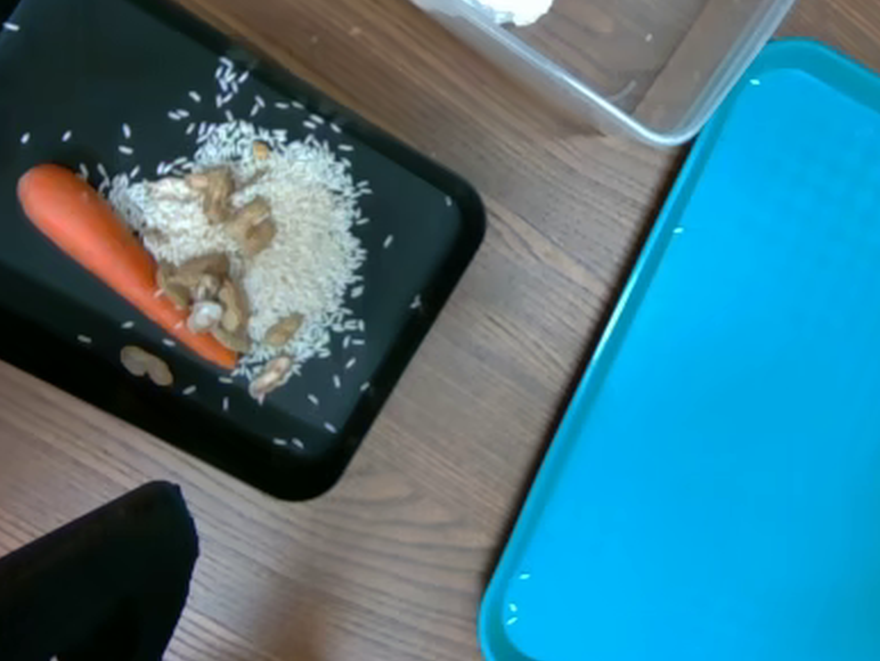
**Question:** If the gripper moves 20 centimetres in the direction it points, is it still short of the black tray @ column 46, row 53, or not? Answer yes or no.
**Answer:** yes

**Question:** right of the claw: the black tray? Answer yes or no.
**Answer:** no

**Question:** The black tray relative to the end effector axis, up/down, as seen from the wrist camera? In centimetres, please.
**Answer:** 0.4 centimetres up

